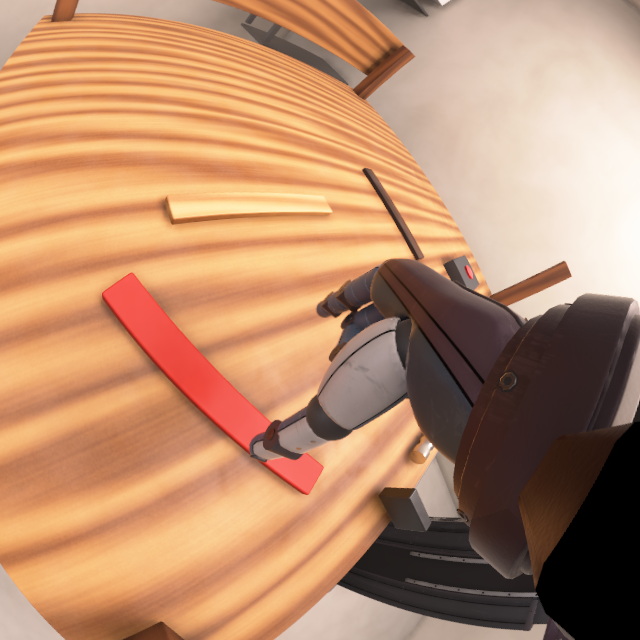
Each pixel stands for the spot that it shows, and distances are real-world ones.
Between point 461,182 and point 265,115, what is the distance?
3.669 ft

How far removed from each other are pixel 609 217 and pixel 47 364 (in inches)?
63.23

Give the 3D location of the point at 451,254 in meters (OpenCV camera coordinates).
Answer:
(0.356, -0.178, 0.684)

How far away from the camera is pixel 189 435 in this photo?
168 millimetres

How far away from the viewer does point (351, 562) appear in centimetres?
19.7

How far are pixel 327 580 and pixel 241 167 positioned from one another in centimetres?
45.2

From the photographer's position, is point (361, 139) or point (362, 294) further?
point (361, 139)

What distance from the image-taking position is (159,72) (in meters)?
0.259

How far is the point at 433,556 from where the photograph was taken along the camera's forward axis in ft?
1.449

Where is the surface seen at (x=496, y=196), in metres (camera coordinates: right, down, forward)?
(0.820, -0.574, 1.026)

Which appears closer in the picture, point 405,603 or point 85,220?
point 85,220

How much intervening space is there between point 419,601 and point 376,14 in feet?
8.614

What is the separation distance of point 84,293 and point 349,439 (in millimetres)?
262

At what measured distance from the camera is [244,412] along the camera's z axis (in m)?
0.191

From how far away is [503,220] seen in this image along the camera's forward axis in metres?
1.041

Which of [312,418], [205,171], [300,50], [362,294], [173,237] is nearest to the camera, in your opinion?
[312,418]

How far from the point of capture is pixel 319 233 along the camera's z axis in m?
0.340

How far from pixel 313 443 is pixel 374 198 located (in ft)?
1.623

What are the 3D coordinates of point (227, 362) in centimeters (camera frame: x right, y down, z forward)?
(-7.2, 3.3, 20.8)

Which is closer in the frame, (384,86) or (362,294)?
(362,294)

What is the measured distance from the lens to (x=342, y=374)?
82mm

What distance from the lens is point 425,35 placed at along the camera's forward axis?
868 millimetres

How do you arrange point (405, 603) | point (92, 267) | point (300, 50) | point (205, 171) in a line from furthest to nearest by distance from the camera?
point (300, 50)
point (405, 603)
point (205, 171)
point (92, 267)
